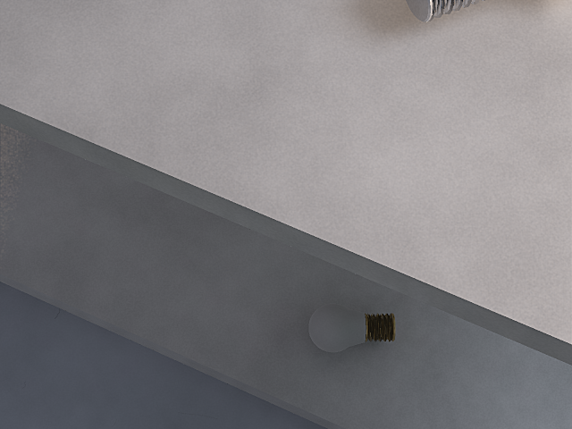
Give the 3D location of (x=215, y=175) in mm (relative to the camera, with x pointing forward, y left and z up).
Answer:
(313, 21, 12)

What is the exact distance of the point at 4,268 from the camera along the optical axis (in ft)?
1.71

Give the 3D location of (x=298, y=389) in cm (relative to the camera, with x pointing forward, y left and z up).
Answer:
(50.0, -0.6, -8.3)

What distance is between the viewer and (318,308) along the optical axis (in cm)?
49.9

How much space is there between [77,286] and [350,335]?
5.37 inches

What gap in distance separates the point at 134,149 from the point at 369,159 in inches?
2.77

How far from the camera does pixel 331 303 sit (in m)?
0.52

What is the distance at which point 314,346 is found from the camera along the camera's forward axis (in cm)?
50.9

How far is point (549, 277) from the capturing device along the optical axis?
0.993ft

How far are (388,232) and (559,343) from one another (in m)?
0.06

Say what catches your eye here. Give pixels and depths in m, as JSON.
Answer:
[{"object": "bulb", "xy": [348, 327], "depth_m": 0.491}]

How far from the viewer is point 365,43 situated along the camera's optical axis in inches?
13.11

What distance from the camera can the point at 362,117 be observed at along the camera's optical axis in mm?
322

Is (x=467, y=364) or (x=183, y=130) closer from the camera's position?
(x=183, y=130)

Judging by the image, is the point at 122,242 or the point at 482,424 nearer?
the point at 482,424

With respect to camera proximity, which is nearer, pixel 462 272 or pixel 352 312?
pixel 462 272

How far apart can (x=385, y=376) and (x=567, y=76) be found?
215 mm

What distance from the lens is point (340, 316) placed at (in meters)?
0.49
